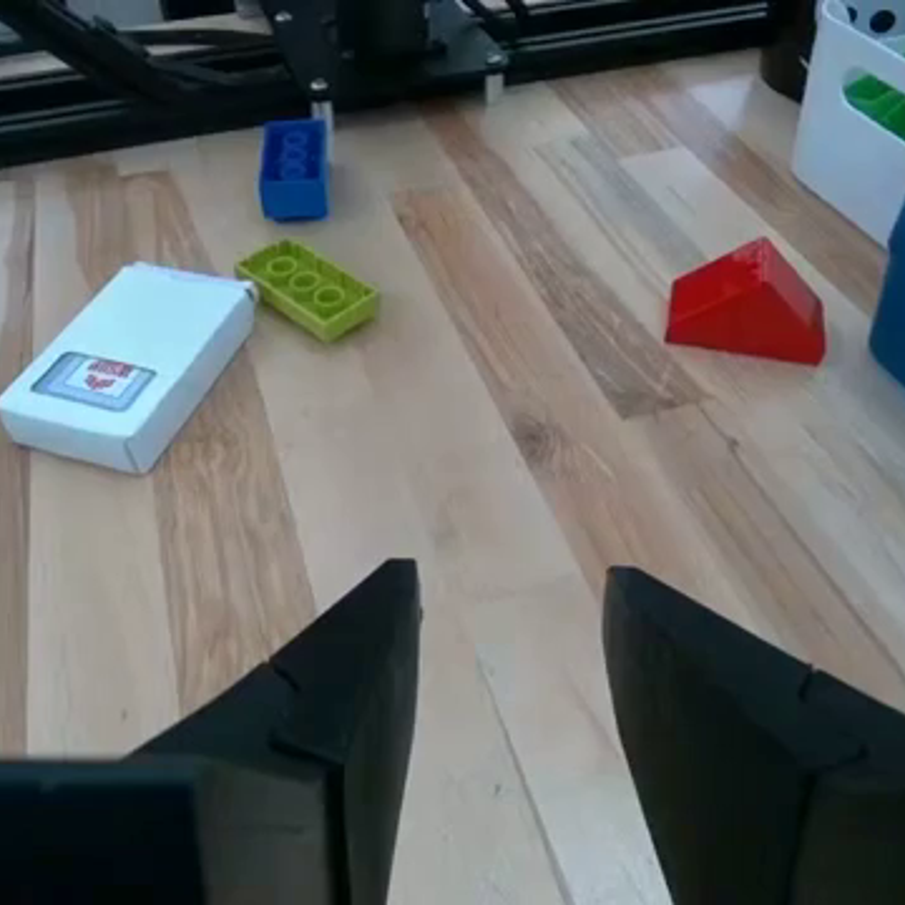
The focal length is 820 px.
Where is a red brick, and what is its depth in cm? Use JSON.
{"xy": [745, 300], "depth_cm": 32.8}
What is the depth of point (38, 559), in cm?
28.0
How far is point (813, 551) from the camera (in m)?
0.278
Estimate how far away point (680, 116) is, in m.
0.488
